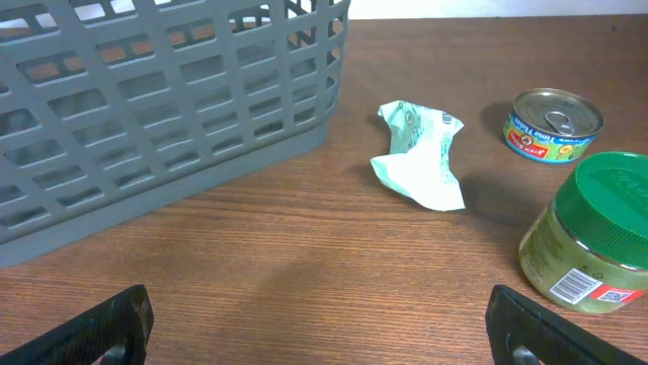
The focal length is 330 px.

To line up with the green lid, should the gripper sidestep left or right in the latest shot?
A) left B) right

B

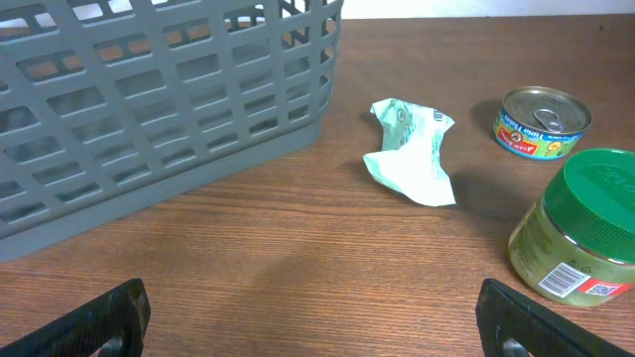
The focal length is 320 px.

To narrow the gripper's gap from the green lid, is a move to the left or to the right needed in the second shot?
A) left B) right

B

